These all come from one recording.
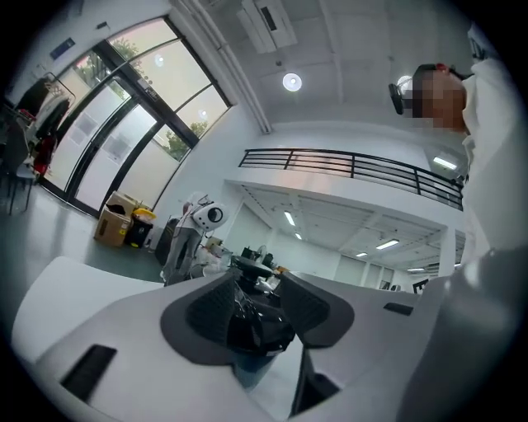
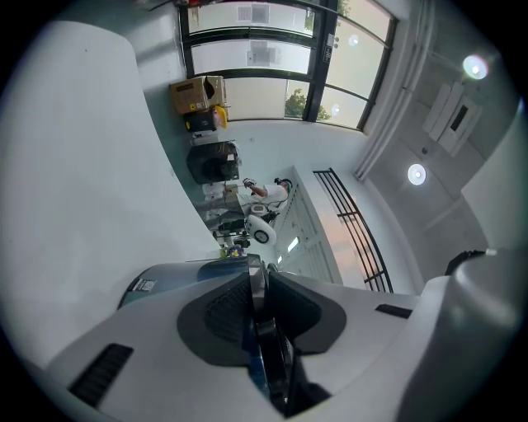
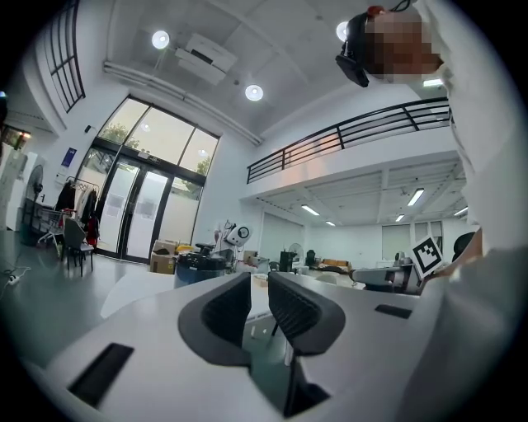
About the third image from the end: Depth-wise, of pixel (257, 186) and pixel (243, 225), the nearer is pixel (257, 186).
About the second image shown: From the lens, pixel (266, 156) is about 10.0 feet away.
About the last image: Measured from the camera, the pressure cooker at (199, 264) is 1.5 feet away.
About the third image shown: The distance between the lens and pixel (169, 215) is 9.8 feet.
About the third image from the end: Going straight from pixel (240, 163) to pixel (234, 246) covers 10.4 feet.
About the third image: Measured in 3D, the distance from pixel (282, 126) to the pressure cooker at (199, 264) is 15.7 feet.
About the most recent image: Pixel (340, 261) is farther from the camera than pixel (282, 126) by 5.9 feet.
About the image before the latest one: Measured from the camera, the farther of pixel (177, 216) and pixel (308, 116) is pixel (308, 116).
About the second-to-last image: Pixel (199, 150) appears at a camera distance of 6.5 feet.
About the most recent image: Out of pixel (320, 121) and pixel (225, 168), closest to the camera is pixel (320, 121).
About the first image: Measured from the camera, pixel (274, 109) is 13.1 feet away.
